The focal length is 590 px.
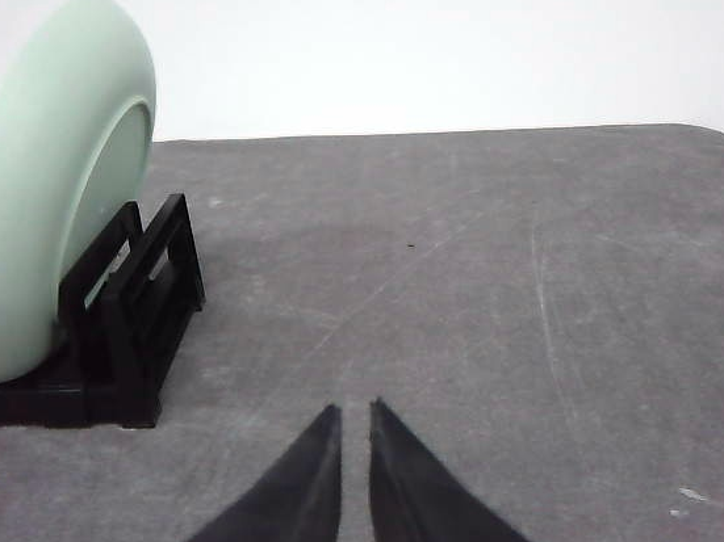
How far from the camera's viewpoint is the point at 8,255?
8.68 inches

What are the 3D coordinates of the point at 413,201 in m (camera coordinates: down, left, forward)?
(-0.062, -0.046, 0.533)

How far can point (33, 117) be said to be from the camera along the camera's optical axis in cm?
21.6

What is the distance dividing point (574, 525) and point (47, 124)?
258 mm

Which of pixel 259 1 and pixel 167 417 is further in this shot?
pixel 259 1

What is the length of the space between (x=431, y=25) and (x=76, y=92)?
502mm

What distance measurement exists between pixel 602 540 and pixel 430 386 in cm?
11.0

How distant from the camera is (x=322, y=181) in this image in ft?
1.90

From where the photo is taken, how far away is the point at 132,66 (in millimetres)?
272

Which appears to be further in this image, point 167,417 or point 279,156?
point 279,156

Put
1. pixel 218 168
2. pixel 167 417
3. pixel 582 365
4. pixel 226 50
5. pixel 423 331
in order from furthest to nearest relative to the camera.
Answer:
1. pixel 226 50
2. pixel 218 168
3. pixel 423 331
4. pixel 582 365
5. pixel 167 417

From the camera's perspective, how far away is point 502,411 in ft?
0.99

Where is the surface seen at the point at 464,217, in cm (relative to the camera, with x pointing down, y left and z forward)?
(-4.5, -8.6, 50.3)

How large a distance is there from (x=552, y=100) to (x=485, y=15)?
0.13 metres

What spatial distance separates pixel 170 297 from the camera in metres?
0.34

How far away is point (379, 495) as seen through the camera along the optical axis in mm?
101

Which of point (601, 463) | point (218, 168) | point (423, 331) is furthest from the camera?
point (218, 168)

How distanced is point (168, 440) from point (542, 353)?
207 millimetres

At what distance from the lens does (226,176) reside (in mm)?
596

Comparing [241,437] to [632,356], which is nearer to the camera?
[241,437]

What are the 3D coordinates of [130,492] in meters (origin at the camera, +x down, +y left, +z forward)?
(0.098, 0.102, 0.261)

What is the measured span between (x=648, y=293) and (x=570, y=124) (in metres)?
0.37

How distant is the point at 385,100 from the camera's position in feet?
2.26
